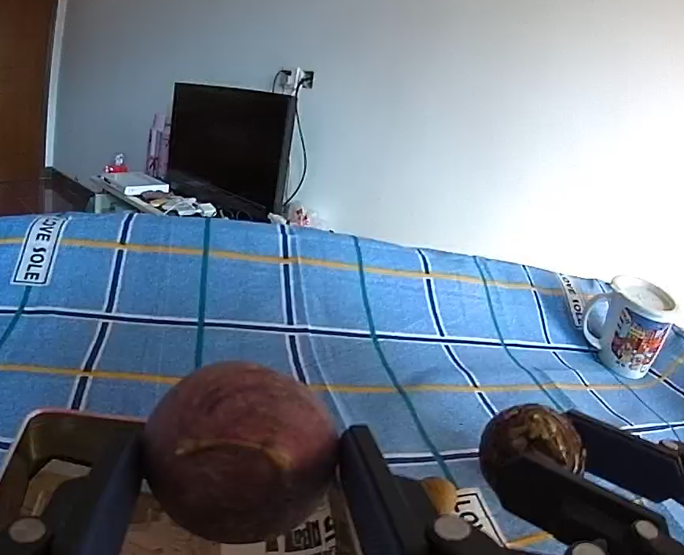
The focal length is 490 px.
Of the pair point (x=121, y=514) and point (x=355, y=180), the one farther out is point (x=355, y=180).
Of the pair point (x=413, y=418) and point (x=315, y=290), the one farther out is point (x=315, y=290).
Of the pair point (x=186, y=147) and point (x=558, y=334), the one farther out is point (x=186, y=147).
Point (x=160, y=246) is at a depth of 42 cm.
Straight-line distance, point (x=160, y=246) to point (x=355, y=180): 131 cm.
